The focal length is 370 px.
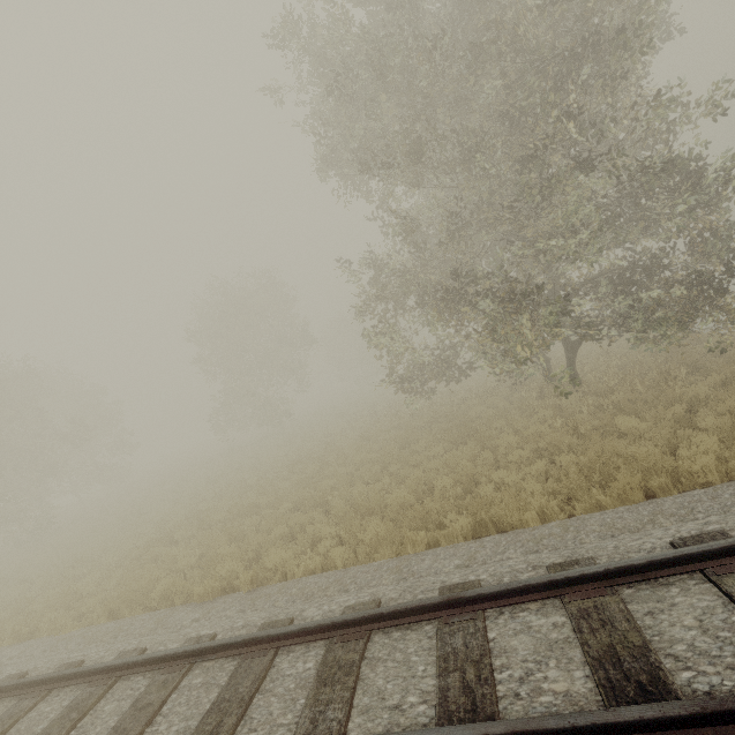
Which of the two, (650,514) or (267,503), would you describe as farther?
(267,503)

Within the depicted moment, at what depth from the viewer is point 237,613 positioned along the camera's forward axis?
6480mm

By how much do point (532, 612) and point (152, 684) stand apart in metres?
5.14

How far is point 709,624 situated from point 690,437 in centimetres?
500

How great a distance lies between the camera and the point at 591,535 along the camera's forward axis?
5160 millimetres

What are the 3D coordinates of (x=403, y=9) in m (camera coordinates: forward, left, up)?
(9.94, -0.95, 9.61)

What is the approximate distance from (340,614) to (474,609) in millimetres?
1903

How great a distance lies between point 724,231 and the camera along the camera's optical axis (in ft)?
33.8

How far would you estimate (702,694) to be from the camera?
2776mm

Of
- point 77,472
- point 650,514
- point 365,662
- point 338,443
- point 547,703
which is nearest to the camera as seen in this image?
point 547,703

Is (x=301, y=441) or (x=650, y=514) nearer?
(x=650, y=514)

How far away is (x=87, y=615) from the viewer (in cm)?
946

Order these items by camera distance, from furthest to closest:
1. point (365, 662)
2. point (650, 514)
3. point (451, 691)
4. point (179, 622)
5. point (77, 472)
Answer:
point (77, 472), point (179, 622), point (650, 514), point (365, 662), point (451, 691)

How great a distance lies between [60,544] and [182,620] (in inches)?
714

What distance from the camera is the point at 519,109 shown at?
8765 millimetres

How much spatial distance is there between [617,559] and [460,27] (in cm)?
1311

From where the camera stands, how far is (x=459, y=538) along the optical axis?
21.8 feet

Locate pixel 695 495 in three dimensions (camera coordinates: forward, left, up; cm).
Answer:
(523, -462, -182)

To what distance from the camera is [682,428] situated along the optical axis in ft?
24.7

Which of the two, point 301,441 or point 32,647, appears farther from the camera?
point 301,441

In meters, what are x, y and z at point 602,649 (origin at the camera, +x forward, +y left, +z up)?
(3.32, -2.11, -2.53)

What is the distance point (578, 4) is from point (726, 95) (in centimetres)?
488
